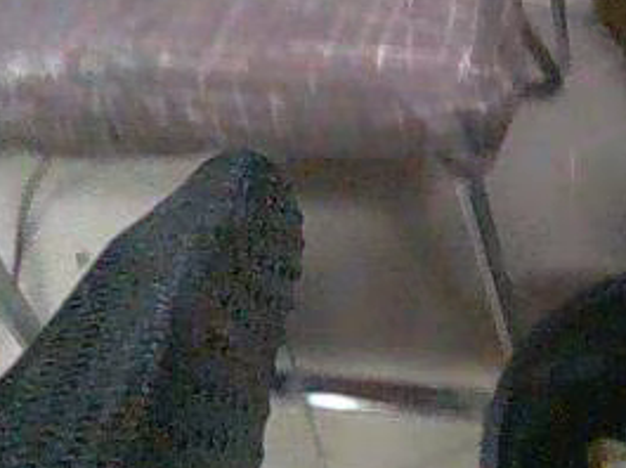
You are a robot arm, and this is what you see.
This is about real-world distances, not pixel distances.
Could you work out the distance between pixel (381, 457) and pixel (516, 48)? Roughly is fine. 42 centimetres
Compute the depth of pixel (379, 431) in camera coordinates. Roughly is fine. 83 centimetres
Which has the larger depth value, pixel (223, 377) or pixel (381, 457)? pixel (381, 457)
